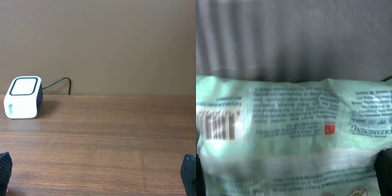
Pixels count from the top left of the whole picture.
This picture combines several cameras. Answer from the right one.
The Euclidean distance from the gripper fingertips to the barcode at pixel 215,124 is 4.2 centimeters.
